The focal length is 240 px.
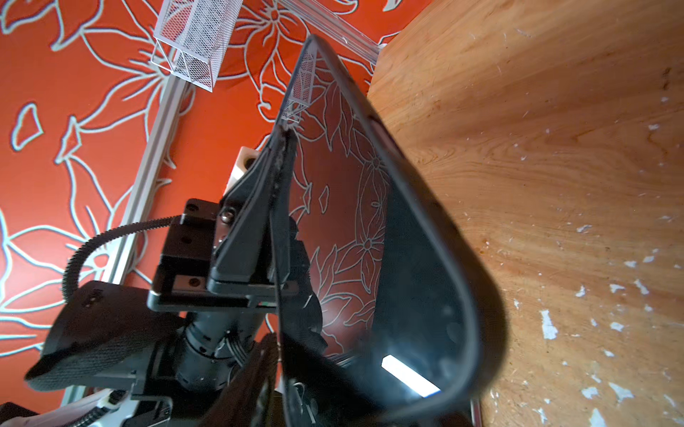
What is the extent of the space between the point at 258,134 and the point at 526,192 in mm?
553

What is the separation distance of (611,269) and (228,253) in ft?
0.817

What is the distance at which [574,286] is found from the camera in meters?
0.178

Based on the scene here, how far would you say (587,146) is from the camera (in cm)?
19.4

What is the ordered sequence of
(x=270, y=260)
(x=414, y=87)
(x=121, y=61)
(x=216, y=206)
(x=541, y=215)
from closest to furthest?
1. (x=270, y=260)
2. (x=216, y=206)
3. (x=541, y=215)
4. (x=414, y=87)
5. (x=121, y=61)

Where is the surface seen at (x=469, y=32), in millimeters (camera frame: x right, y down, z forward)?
(203, -245, 359)

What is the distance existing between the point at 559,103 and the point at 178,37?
539 millimetres

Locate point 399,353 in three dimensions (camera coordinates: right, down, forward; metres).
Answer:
(0.012, 0.026, 0.045)

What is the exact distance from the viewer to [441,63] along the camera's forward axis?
399mm

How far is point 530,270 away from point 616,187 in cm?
8.0

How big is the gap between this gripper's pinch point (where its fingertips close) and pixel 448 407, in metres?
0.066

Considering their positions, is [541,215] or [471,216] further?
[471,216]

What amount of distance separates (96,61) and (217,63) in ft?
0.779

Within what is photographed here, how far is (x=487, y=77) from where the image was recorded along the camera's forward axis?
0.304 m

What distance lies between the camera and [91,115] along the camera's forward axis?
478 millimetres

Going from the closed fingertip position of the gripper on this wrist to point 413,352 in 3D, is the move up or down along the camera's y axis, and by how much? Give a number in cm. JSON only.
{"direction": "up", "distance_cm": 2.6}

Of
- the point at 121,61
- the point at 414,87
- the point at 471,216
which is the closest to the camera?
the point at 471,216

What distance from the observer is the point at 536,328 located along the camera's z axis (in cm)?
19.0

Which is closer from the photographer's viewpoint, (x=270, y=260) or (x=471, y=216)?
(x=270, y=260)

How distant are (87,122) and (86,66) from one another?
0.336 feet

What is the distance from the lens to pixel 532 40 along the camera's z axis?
26.3cm

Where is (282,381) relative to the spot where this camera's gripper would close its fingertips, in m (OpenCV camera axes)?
(-0.017, 0.006, -0.012)

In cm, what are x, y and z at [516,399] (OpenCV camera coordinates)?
(14.4, 14.2, 18.9)

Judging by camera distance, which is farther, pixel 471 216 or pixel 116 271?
pixel 116 271

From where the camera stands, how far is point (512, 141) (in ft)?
0.826

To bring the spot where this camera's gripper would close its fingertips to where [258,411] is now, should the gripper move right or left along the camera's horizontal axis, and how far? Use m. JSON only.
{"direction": "left", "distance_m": 0.021}

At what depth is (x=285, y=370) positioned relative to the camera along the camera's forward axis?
83 mm
